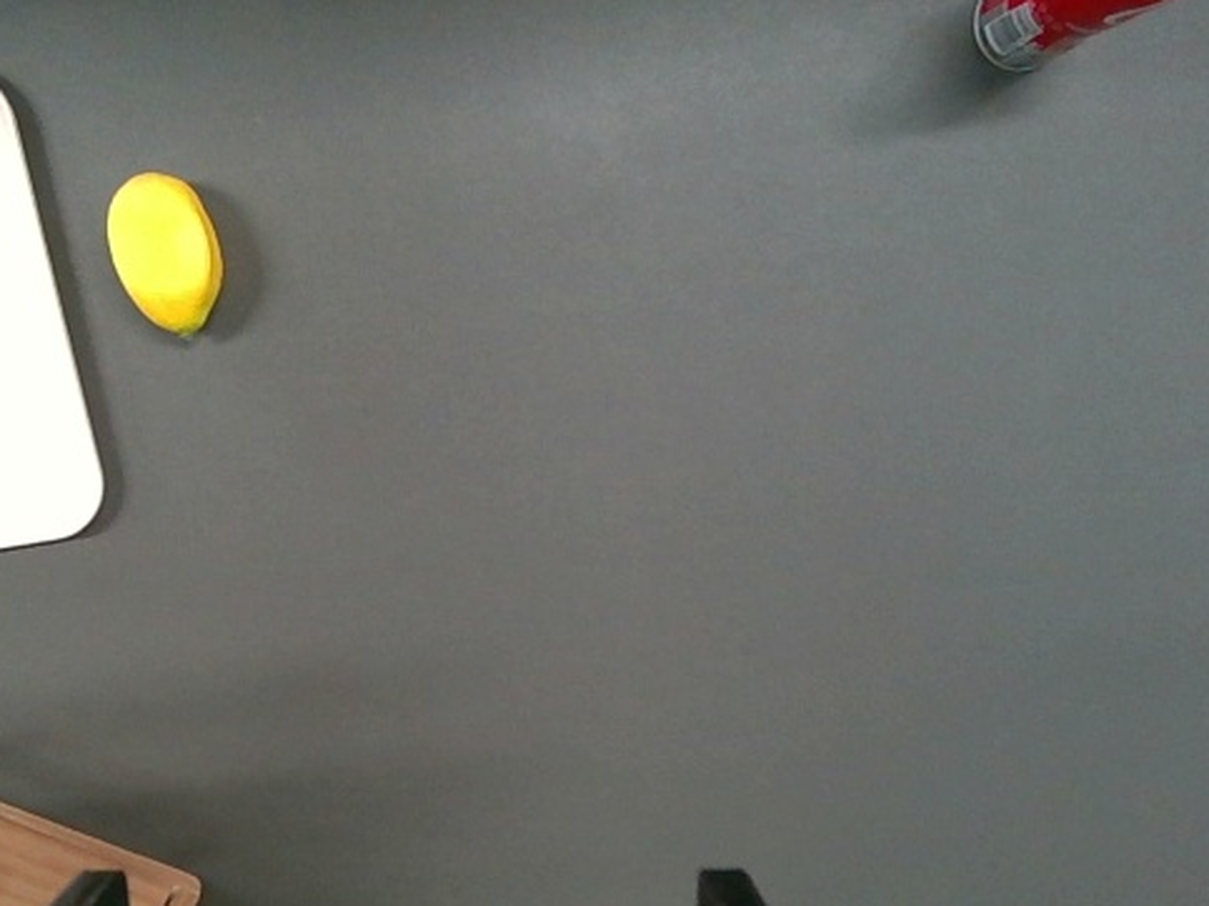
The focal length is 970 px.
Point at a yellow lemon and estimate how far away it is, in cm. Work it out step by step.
Location: (161, 231)
Opposite edges: (140, 176), (192, 331)
Span in the image = sqrt((192 - 140)^2 + (331 - 176)^2) = 163 px
Actual span: about 8.4 cm
Distance = focal length * actual span / span in the image = 970 * 8.4 / 163 = 50.0 cm
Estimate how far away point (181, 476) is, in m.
0.578
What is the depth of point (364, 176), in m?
0.540
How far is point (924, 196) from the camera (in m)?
0.541
